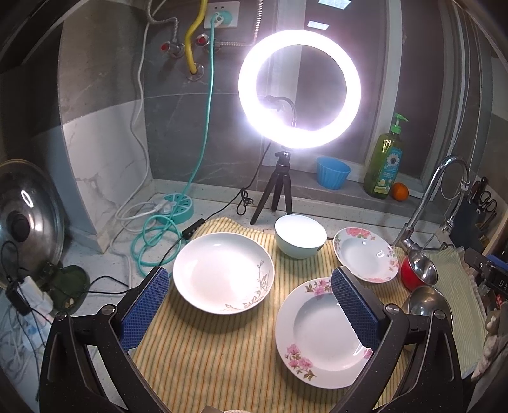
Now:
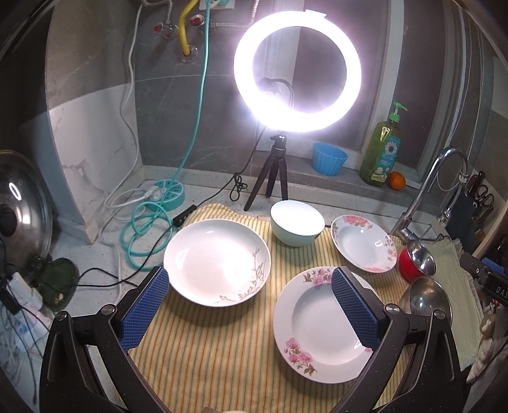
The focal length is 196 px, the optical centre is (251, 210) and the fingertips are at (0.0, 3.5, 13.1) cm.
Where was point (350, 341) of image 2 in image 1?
[350, 348]
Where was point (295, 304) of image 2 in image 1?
[297, 313]
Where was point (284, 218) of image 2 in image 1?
[288, 231]
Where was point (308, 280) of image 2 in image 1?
[309, 290]
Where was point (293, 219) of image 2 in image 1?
[296, 232]
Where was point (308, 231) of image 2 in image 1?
[310, 244]
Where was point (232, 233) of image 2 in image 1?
[239, 245]
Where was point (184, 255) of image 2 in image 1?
[193, 266]
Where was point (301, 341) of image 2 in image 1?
[302, 348]
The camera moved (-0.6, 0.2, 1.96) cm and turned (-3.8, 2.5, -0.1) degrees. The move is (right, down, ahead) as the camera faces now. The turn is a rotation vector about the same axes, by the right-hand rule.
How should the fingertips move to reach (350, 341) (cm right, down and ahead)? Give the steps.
In image 1: (350, 348)
Lens distortion: too large to triangulate
Depth ≈ 22.0 cm
Right of the camera ≈ 15.2 cm
Down from the camera ≈ 19.9 cm
From the fingertips = (right, down, depth) - fingertips = (15.2, 19.9, 22.0) - (0.0, 3.5, 13.1) = (15.2, 16.4, 8.9) cm
If I closed now, would that point be between the fingertips? no
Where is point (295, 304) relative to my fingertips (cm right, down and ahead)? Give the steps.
In image 1: (297, 313)
Lens distortion: too large to triangulate
Depth ≈ 25.7 cm
Right of the camera ≈ 6.5 cm
Down from the camera ≈ 13.8 cm
From the fingertips = (right, down, depth) - fingertips = (6.5, 13.8, 25.7) - (0.0, 3.5, 13.1) = (6.5, 10.3, 12.6) cm
If I closed now, would that point be between the fingertips? no
